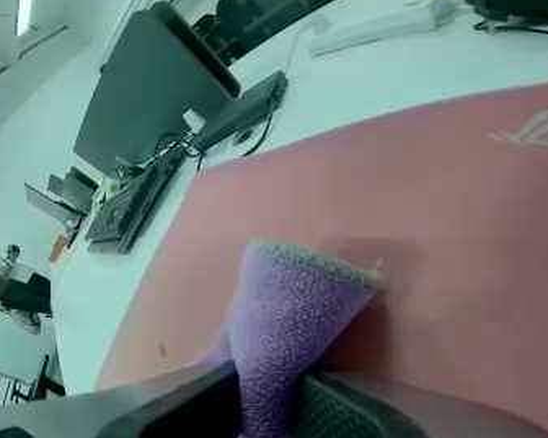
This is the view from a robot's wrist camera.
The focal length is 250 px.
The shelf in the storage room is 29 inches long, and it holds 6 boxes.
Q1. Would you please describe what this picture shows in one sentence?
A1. A gripper holds a soft purple cloth over a pinkish mat on a white desk, with monitors, a keyboard and other office items in the background.

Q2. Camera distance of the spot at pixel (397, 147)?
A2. Approx. 6.3 in

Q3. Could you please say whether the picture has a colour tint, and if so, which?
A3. Yes, a greenish-teal tint.

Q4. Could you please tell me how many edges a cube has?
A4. A cube has 12 edges.

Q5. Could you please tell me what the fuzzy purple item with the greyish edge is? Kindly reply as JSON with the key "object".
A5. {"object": "cloth"}

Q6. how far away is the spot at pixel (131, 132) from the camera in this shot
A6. Approx. 24.0 in

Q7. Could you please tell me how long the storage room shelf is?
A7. 29 inches

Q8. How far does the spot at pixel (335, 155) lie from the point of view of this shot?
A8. Approx. 7.6 in

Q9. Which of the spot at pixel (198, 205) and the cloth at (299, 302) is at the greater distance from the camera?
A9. The spot at pixel (198, 205)

